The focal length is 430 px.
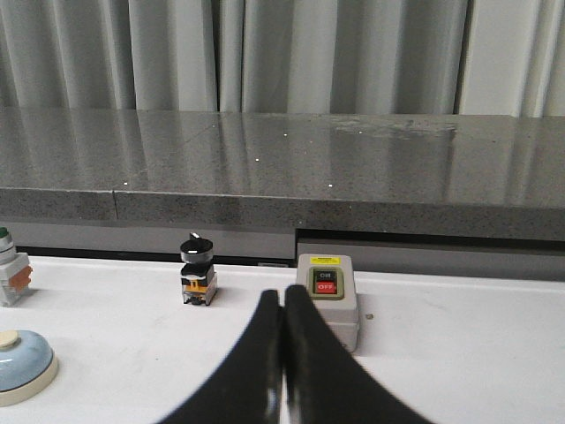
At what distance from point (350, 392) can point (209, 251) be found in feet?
1.292

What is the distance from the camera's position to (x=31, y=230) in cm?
55.5

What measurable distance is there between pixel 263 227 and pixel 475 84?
2.504 ft

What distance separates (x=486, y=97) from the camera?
1044 millimetres

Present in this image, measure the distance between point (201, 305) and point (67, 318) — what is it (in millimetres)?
134

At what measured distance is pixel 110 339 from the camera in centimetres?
41.5

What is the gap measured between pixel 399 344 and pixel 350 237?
0.158m

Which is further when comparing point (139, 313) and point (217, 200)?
point (217, 200)

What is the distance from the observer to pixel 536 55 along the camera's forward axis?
987 millimetres

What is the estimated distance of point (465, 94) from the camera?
104.9 cm

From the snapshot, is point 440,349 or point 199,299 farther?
point 199,299

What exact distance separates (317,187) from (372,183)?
7.4 centimetres

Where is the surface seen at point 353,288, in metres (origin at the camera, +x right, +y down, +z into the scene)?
(0.069, 0.081, 0.407)

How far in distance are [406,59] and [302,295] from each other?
3.448ft

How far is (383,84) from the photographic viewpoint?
3.549ft

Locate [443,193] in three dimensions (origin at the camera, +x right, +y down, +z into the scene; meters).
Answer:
(0.193, -0.009, 0.513)

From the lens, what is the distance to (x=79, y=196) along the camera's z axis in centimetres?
53.3

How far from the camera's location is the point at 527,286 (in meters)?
0.500

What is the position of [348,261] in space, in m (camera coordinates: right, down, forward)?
(0.071, 0.062, 0.452)

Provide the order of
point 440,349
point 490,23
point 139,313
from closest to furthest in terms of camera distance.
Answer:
point 440,349, point 139,313, point 490,23

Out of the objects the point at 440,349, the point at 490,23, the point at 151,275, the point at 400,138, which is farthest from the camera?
the point at 490,23

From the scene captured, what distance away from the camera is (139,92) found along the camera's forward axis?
1.125 metres

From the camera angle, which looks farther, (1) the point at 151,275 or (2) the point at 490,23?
(2) the point at 490,23
